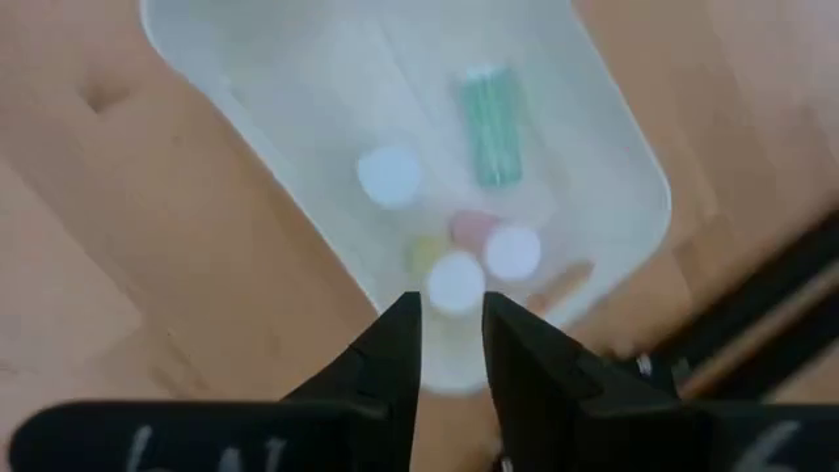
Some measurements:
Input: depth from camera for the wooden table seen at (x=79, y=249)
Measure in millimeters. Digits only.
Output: 213
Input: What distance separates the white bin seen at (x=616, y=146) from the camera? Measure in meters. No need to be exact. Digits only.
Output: 0.26
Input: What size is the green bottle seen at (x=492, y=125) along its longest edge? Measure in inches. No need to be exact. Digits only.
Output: 3
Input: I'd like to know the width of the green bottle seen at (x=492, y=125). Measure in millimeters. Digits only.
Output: 33
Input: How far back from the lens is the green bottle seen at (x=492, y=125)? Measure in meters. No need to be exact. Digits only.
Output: 0.24
